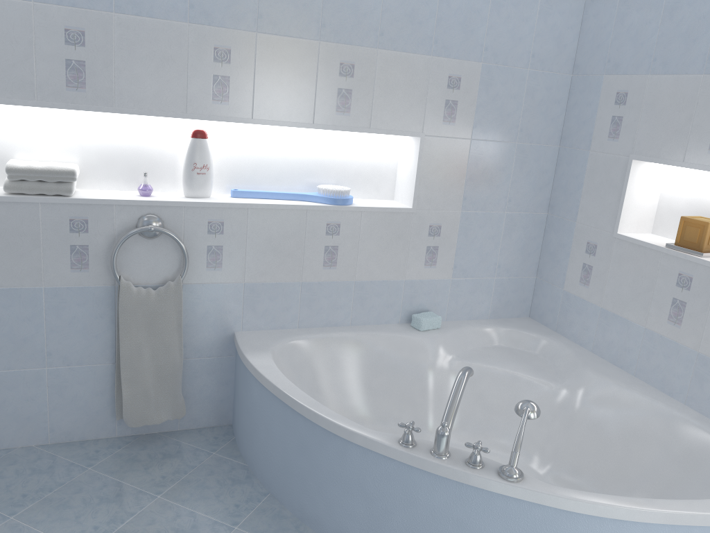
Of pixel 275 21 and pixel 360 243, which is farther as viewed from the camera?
pixel 360 243

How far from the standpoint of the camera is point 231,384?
2709 millimetres

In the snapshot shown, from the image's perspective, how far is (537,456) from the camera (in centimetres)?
261

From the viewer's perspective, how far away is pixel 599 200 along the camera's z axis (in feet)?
9.06

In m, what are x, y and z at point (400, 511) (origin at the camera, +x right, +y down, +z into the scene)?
(0.14, 0.76, 1.92)

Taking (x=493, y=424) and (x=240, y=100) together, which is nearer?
(x=240, y=100)

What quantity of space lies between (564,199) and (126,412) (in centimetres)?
219

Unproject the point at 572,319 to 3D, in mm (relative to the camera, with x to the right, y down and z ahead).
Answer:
(1035, 253, 2929)

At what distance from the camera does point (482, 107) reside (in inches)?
110

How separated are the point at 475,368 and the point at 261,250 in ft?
3.60

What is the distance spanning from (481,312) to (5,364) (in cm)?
212

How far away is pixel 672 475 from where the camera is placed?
2.24 metres

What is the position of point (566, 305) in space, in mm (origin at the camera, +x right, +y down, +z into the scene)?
(1020, 186, 2969)

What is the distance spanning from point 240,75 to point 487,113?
1.14 metres

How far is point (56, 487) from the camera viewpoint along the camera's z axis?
2230mm

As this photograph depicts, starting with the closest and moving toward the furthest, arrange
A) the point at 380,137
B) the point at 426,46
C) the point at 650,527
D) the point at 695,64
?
the point at 650,527 < the point at 695,64 < the point at 426,46 < the point at 380,137

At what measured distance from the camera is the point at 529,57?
2804 mm

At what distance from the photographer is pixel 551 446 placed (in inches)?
101

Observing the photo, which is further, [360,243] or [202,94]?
[360,243]

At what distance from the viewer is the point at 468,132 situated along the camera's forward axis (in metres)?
2.79

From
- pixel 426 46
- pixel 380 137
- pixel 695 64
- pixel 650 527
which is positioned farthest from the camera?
pixel 380 137

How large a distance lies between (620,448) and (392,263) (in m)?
1.21

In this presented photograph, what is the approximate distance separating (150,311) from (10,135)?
2.74 ft
